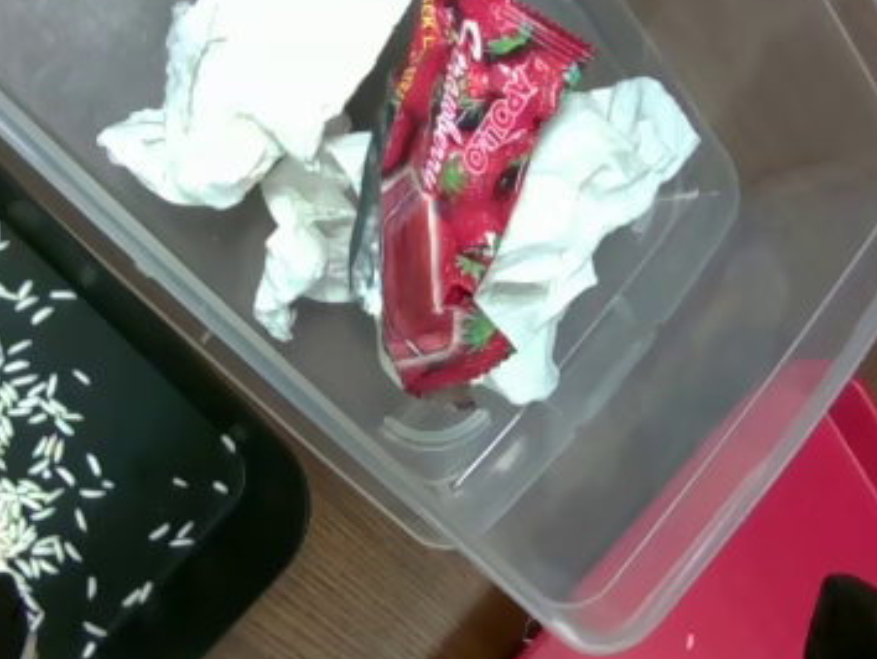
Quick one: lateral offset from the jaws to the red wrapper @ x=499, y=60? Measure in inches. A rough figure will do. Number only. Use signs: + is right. +1
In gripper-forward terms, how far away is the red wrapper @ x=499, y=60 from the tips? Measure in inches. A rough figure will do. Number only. 7
